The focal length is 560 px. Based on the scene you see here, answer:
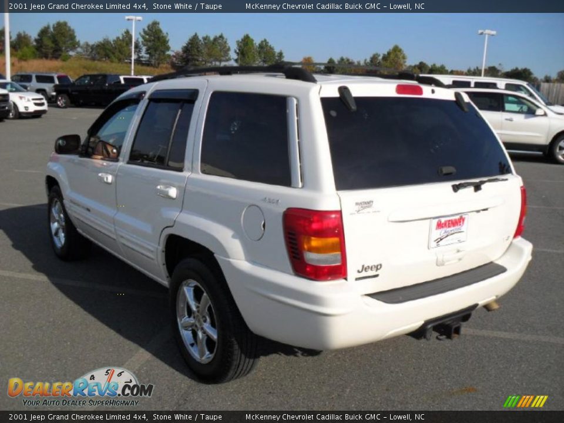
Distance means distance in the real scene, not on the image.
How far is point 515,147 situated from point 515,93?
54.7 inches

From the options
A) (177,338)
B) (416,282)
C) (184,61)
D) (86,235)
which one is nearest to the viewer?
(416,282)

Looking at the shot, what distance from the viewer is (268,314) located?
2.94 metres

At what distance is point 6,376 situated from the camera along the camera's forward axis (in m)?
3.50

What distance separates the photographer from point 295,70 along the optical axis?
3195mm

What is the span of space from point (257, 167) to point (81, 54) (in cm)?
7932

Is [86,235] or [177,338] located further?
[86,235]

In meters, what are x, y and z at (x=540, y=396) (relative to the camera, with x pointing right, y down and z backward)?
(1.55, 1.11, -3.36)

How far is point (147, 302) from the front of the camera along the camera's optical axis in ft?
15.7

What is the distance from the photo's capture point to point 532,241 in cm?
689

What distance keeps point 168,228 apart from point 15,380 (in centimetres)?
132

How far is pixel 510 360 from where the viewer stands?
12.5 feet

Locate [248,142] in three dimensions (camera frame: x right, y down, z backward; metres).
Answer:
(-0.19, -0.40, -3.26)

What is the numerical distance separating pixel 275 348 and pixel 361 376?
0.60m

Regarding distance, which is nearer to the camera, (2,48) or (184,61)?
(184,61)

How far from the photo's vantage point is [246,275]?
9.82ft

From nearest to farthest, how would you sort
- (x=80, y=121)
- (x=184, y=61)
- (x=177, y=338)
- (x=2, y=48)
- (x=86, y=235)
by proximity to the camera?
(x=177, y=338) → (x=86, y=235) → (x=184, y=61) → (x=80, y=121) → (x=2, y=48)

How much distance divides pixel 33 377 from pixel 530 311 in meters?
3.80

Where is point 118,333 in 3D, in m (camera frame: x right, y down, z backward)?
(-1.22, 0.91, -4.16)

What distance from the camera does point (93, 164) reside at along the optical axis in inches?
187

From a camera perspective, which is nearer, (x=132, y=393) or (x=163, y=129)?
(x=132, y=393)

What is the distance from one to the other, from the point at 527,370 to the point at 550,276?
220cm

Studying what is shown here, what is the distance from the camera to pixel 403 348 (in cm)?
397
